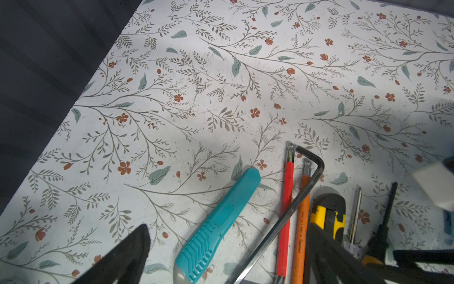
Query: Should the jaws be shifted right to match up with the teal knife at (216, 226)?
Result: No.
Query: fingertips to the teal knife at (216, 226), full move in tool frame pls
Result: Left by 12 mm, down by 85 mm, forward by 69 mm.
